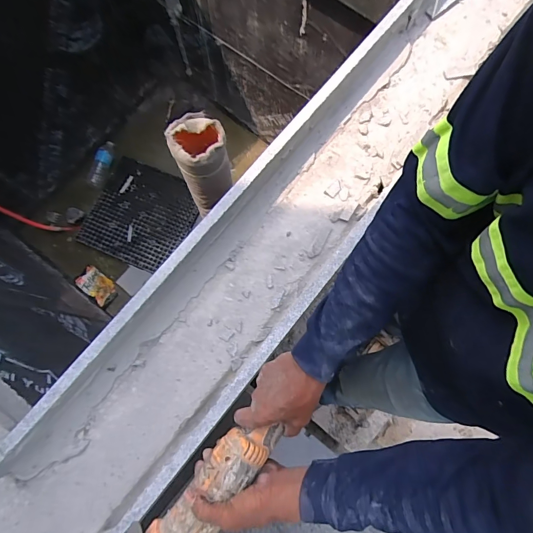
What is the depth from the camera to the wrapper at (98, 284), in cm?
171.5
